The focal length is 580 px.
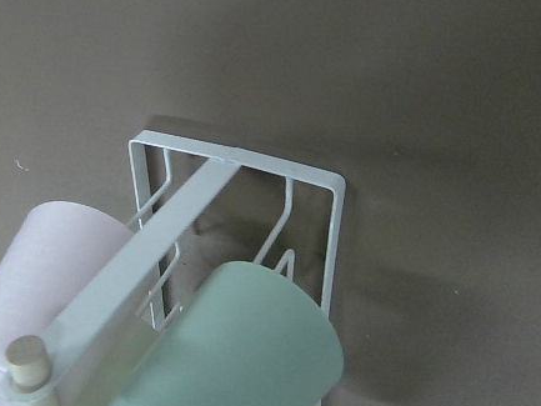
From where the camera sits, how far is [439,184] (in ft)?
0.960

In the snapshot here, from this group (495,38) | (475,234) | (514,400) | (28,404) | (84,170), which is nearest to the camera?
(28,404)

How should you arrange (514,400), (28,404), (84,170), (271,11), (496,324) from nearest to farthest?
1. (28,404)
2. (271,11)
3. (496,324)
4. (514,400)
5. (84,170)

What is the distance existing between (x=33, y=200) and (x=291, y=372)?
0.288m

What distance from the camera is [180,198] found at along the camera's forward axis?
0.950 ft

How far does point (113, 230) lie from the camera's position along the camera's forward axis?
0.276m

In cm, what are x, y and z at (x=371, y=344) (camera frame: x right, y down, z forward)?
(6.2, 8.7, 37.0)

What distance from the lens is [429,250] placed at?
0.316 m

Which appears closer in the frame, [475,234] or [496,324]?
[475,234]

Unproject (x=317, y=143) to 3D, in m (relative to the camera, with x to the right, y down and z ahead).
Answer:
(0.025, -0.032, 0.307)

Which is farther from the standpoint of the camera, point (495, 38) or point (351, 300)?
point (351, 300)

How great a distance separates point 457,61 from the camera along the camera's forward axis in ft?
0.843

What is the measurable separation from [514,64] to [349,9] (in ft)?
0.241

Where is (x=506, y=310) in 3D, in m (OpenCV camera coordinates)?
(0.122, 0.056, 0.317)

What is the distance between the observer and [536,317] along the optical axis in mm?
311

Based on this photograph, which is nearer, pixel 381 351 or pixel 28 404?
pixel 28 404

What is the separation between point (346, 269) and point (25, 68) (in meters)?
0.240

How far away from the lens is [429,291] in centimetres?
33.0

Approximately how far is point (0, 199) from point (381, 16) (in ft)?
1.122

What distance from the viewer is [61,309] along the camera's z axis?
0.814 ft

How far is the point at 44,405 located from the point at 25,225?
0.103m

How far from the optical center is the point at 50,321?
245mm

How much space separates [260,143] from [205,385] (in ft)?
0.476
